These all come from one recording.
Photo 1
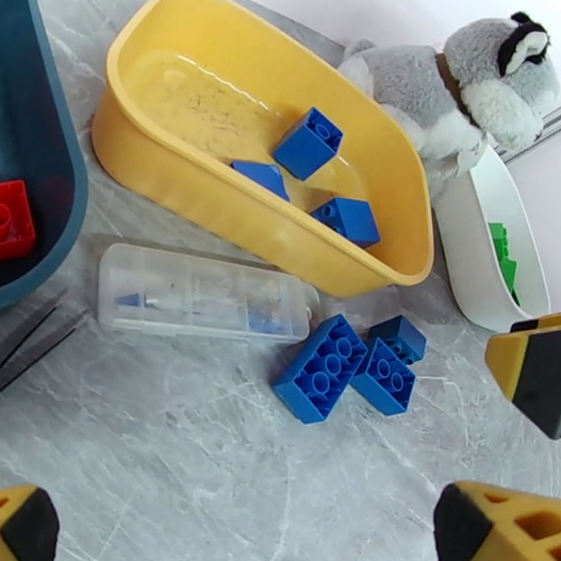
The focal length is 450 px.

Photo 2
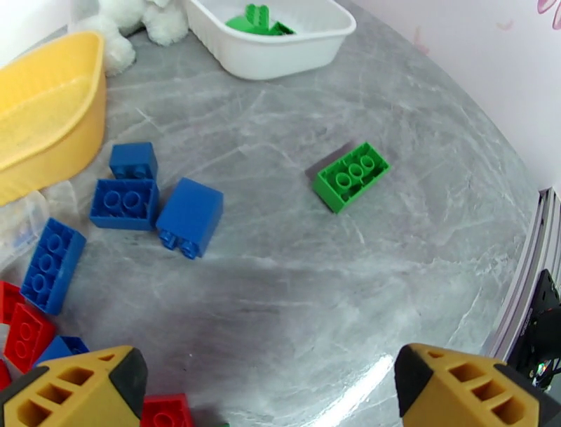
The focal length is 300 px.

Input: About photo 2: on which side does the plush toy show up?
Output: left
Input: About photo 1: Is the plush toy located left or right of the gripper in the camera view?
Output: right
